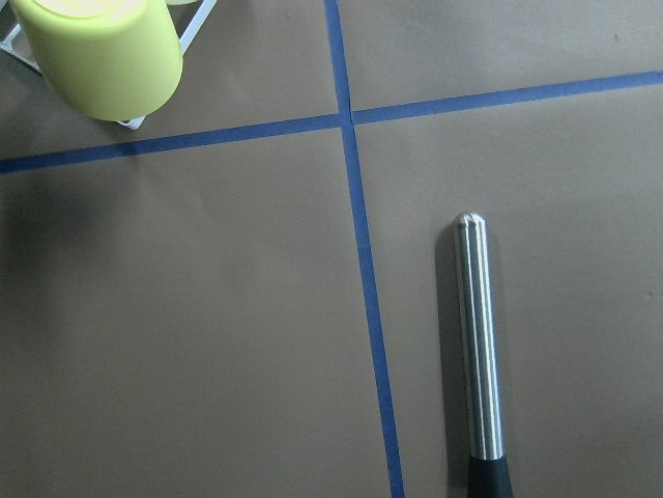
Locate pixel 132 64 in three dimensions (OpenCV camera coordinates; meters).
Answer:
(-0.093, -0.086, 0.223)

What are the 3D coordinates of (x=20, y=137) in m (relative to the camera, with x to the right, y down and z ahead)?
(-0.225, -0.082, 0.346)

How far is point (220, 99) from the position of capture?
34.8 cm

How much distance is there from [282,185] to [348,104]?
76 mm

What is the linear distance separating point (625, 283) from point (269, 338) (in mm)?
266

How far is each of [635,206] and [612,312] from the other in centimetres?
8.0

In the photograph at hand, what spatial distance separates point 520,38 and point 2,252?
408 millimetres

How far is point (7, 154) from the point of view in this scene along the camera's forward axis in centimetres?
34.7

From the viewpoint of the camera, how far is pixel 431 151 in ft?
1.154

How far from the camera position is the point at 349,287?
1.160 ft

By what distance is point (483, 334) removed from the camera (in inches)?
13.36

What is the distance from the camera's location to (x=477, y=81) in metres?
0.351

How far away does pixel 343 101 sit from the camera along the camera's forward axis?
1.149ft

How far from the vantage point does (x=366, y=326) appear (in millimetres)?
354

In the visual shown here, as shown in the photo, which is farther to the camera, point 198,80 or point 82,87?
point 198,80

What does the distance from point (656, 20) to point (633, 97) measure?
0.194 ft

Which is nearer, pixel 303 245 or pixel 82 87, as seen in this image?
pixel 82 87

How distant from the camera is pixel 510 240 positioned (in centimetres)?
35.4

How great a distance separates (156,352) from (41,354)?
0.084m

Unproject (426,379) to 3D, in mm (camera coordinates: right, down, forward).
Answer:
(70, 94, 356)
